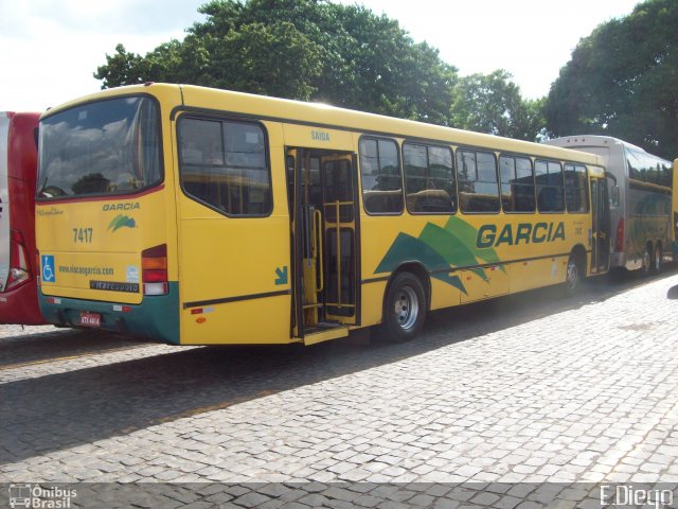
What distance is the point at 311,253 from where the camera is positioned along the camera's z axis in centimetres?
807

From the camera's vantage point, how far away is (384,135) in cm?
902

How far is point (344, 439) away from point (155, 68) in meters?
22.9

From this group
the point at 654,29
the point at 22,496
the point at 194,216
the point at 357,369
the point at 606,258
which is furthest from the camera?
the point at 654,29

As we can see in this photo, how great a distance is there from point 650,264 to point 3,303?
17.7 m

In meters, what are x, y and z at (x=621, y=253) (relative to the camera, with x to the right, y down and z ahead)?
(7.51, -0.01, 17.17)

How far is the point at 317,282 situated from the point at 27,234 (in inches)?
168

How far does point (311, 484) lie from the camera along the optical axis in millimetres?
4281

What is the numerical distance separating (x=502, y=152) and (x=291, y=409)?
7363 millimetres

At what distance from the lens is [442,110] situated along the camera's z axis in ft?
122

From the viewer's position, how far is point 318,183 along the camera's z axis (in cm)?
849

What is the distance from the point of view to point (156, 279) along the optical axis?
6.24 m

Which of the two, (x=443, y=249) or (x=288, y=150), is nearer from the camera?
(x=288, y=150)

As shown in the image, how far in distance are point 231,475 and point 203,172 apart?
3.24 m

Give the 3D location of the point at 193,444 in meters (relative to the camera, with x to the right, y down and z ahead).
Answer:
(-1.15, 1.50, 5.08)

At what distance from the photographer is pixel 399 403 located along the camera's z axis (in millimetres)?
6129

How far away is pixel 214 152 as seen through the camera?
21.9 ft

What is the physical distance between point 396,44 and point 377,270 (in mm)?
29096

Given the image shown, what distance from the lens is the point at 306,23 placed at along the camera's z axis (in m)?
31.9

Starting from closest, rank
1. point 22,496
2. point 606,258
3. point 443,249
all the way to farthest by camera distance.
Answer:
point 22,496 → point 443,249 → point 606,258

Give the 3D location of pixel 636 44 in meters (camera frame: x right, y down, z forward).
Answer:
(15.62, -11.05, 33.94)

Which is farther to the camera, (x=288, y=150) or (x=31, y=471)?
(x=288, y=150)

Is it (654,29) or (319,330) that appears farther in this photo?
(654,29)
